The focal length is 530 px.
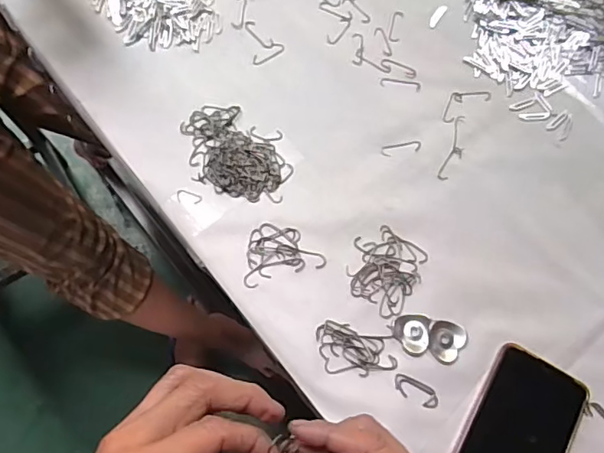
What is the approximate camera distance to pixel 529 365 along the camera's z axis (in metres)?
0.436

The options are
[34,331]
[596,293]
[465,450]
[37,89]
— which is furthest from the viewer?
[34,331]

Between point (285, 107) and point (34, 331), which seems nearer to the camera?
point (285, 107)

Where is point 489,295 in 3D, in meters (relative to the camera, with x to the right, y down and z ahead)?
(0.169, 0.062, 0.468)

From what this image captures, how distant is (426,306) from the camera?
461mm

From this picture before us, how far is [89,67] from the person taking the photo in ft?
1.797

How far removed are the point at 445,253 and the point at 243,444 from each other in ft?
0.945

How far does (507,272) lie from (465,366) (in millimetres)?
100

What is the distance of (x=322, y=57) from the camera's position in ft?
1.865

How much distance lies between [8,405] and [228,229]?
0.889m

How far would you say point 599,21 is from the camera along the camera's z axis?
1.927 feet

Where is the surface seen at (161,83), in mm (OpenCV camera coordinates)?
(-145, -147, 549)

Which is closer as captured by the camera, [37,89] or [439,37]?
[439,37]

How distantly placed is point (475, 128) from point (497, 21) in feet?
0.479

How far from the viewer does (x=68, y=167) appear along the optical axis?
4.525 feet

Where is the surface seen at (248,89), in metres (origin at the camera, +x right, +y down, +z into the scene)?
(-0.055, -0.143, 0.552)

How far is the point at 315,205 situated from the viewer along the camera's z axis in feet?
1.644

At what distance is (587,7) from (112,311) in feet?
2.619

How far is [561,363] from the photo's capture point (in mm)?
444

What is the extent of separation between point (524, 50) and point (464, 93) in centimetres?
9.2

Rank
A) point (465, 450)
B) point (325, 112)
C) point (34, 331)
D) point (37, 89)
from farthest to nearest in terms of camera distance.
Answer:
1. point (34, 331)
2. point (37, 89)
3. point (325, 112)
4. point (465, 450)

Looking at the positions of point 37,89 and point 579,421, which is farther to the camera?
point 37,89

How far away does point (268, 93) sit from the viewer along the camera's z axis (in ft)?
1.804
